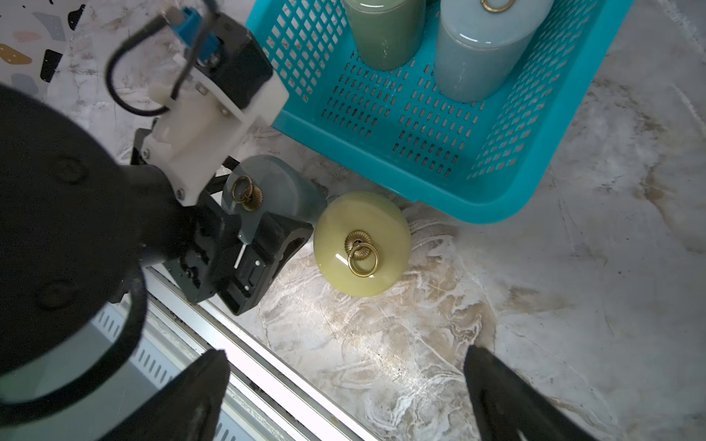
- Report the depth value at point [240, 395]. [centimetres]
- ~30.7cm.
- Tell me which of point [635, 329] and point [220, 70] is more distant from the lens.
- Point [635, 329].
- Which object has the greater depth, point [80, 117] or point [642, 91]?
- Point [80, 117].
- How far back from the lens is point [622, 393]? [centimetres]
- ~23.1cm.
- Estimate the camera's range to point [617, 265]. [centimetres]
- ~24.0cm.
